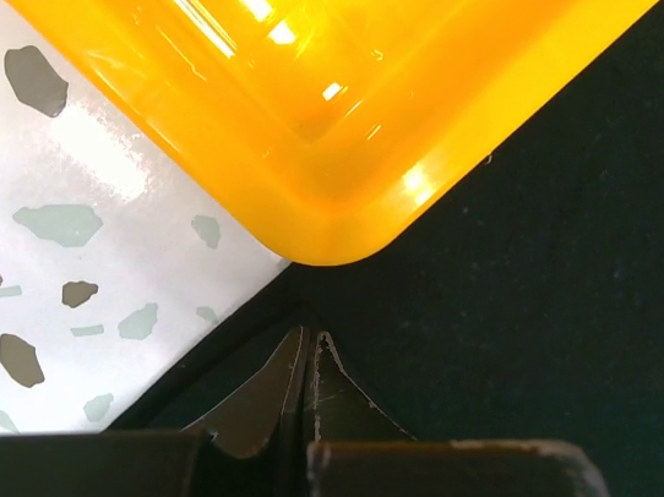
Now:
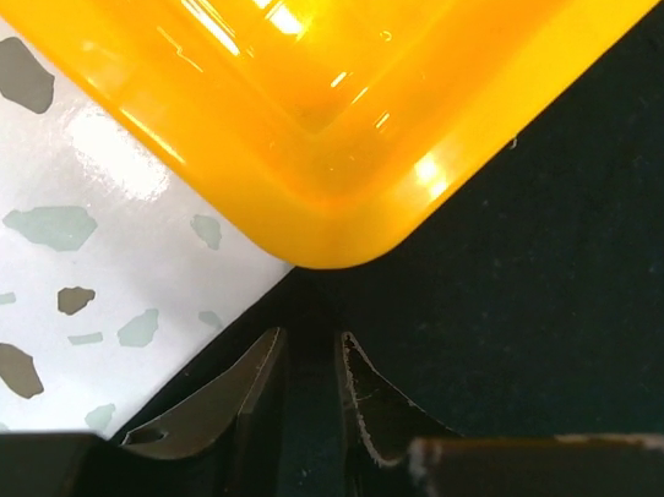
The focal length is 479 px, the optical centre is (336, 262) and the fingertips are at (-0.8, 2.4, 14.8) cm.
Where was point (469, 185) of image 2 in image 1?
[450, 195]
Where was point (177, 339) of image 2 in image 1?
[174, 333]
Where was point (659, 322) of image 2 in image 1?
[623, 324]
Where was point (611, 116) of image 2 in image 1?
[580, 135]
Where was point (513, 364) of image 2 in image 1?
[489, 361]
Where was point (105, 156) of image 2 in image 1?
[114, 158]
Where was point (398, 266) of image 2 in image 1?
[384, 266]
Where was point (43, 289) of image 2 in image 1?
[48, 283]
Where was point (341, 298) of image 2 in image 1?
[330, 296]
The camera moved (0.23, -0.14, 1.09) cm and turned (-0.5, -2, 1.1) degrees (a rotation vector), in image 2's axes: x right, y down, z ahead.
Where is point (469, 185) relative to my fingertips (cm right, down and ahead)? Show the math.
Match in image 1: (450, 195)
Lens distortion: small
Without the rotation = (450, 195) rotated by (0.5, 2, -1.1) degrees = (467, 188)
Parallax in y = 188 − 185 = 3 px, too small to triangulate
Depth ≈ 14.6 cm
Right of the camera = (x − centre x) × depth ÷ focal length = (469 − 336) × 14.6 ÷ 479 = 4.1 cm
Down from the camera = (y − centre y) × depth ÷ focal length = (185 − 262) × 14.6 ÷ 479 = -2.3 cm
From the fingertips = (right, down, depth) − fingertips = (4.1, -2.3, 14.6) − (-0.8, 2.4, 14.8) = (4.9, -4.7, -0.2) cm
Is that point where the fingertips would close? no
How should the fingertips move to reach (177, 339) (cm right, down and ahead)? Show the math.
Match in image 1: (174, 333)
Lens distortion: small
Without the rotation = (174, 333) rotated by (0.5, 2, -1.1) degrees = (194, 331)
Parallax in x = 194 − 177 = 17 px
Pixels from centre = 194 − 336 = -142 px
Depth = (focal length × move right − pixels from centre × move ahead) ÷ parallax = (479 × 0.23 − (-142) × 1.09) ÷ 17 = (110.17 − (-154.78)) ÷ 17 = 264.95 ÷ 17 = 15.6 cm
Right of the camera = (x − centre x) × depth ÷ focal length = (177 − 336) × 15.6 ÷ 479 = -5.2 cm
Down from the camera = (y − centre y) × depth ÷ focal length = (339 − 262) × 15.6 ÷ 479 = 2.5 cm
From the fingertips = (right, down, depth) − fingertips = (-5.2, 2.5, 15.6) − (-0.8, 2.4, 14.8) = (-4.4, 0.1, 0.8) cm
Is that point where the fingertips would close? maybe
